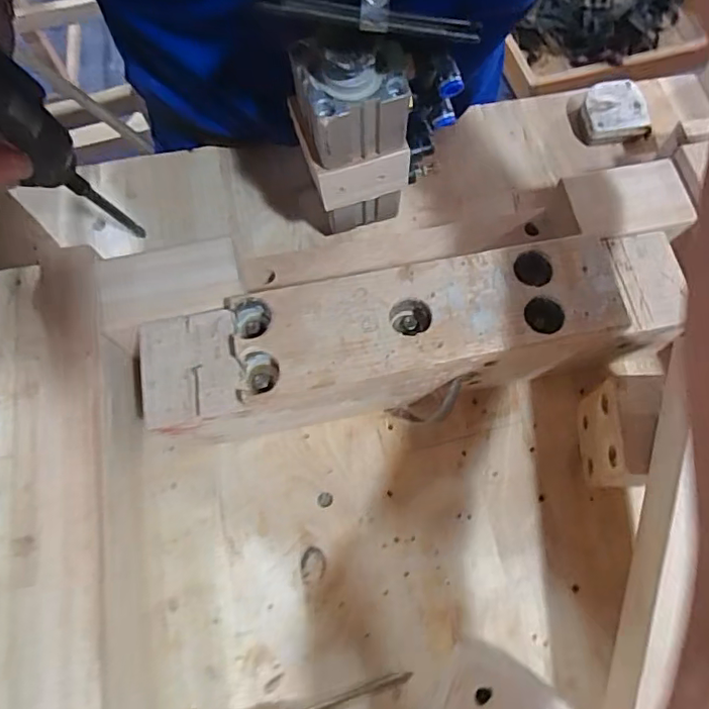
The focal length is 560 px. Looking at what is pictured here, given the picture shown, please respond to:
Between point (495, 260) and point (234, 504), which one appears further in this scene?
point (234, 504)

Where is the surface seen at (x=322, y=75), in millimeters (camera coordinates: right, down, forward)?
(-16, -148, 296)

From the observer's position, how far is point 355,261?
0.397 metres

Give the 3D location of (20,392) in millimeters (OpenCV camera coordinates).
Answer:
(-184, 20, 332)

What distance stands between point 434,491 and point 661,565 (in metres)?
0.142

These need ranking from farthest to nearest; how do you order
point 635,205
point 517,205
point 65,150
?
point 517,205
point 635,205
point 65,150

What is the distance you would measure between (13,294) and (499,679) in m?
0.348

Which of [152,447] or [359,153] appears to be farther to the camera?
[152,447]

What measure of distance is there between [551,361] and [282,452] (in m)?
0.190

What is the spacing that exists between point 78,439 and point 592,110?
443 mm

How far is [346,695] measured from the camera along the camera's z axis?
0.336m

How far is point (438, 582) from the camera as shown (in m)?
0.354

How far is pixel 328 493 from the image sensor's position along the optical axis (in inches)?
14.81

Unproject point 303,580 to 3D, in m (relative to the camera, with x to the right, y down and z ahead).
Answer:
(-0.030, 0.140, 0.359)

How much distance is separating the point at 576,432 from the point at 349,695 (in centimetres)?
21.6

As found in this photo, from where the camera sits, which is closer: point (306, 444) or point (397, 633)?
point (397, 633)

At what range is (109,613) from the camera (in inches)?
11.45

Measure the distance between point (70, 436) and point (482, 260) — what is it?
24.7cm

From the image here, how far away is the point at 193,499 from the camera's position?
0.382 m

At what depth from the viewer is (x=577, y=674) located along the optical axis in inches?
13.14

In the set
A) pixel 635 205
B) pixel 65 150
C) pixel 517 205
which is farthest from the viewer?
pixel 517 205

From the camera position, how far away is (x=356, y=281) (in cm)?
32.9

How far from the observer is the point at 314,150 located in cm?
33.4
